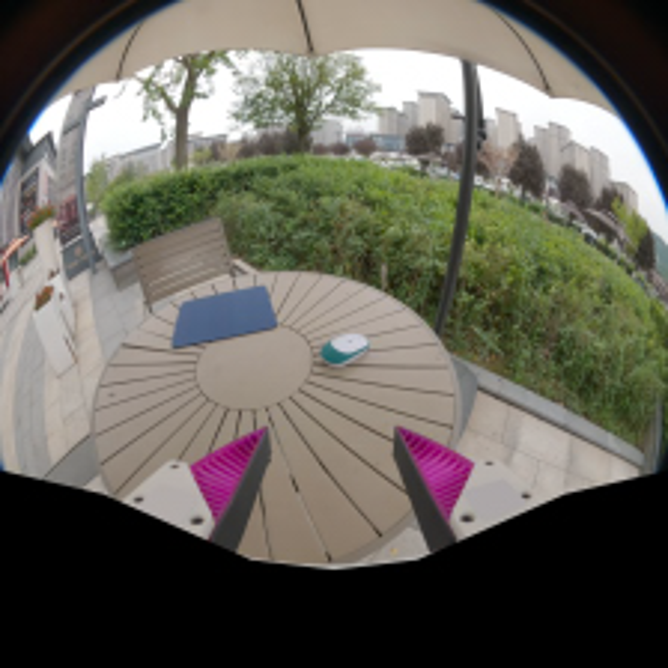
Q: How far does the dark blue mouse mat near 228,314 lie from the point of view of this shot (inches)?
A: About 24 inches.
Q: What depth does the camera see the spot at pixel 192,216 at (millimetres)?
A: About 2814 millimetres.
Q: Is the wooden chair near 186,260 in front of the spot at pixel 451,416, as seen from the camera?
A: No.
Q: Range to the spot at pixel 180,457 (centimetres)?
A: About 32 centimetres.
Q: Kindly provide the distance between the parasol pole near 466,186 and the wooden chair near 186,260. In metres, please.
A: About 1.18 metres.
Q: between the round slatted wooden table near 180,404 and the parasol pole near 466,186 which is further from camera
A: The parasol pole.
